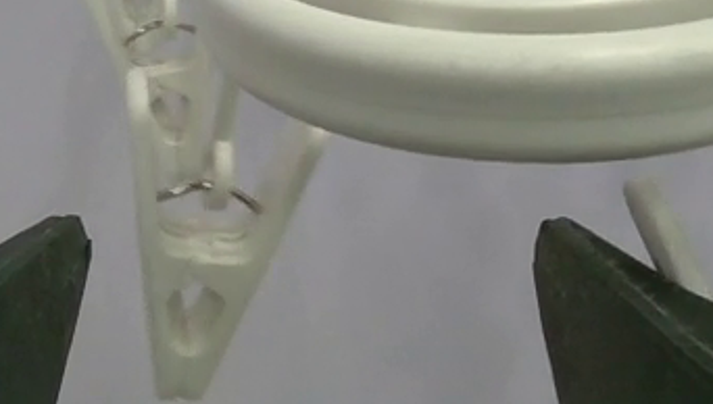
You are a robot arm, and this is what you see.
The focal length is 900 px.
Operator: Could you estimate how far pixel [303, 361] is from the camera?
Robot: Looks like 51.5 cm.
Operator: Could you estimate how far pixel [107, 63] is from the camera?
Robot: Looks like 45.1 cm.
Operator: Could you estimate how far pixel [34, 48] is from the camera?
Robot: Looks like 44.8 cm.
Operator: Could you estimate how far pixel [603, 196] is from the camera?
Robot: Looks like 48.7 cm.
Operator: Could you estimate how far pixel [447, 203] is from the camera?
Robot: Looks like 48.7 cm.
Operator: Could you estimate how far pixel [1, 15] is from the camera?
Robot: Looks like 44.1 cm.
